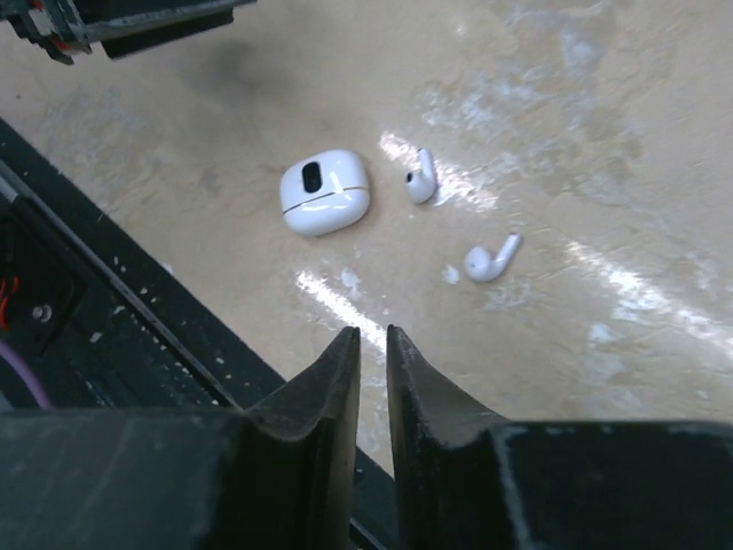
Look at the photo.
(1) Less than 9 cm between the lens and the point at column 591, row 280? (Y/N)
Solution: N
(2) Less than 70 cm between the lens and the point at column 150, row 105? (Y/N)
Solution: Y
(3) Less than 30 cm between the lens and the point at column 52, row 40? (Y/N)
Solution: Y
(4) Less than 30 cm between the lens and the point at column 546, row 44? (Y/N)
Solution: Y
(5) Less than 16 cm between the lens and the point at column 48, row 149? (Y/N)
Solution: N
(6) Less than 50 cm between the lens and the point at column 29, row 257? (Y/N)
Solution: Y
